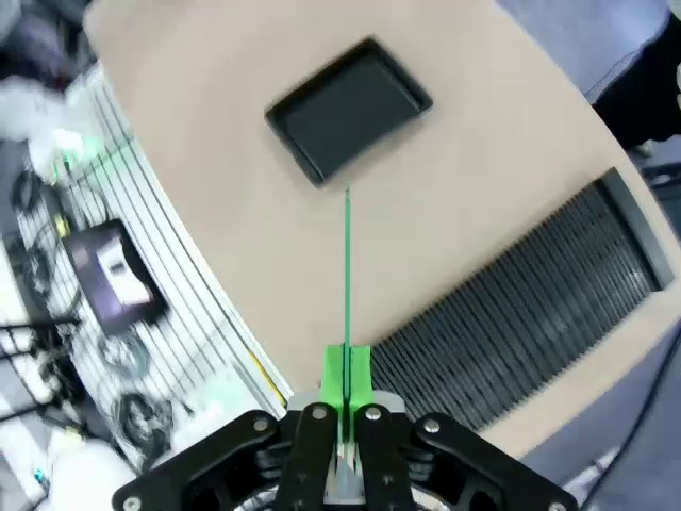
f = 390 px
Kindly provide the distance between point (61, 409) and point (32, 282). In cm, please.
34.1 cm.

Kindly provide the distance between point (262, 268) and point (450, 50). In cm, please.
42.1 cm.

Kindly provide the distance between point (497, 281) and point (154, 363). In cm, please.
67.9 cm.

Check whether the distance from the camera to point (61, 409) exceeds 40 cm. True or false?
True.

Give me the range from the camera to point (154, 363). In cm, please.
72.4 cm.

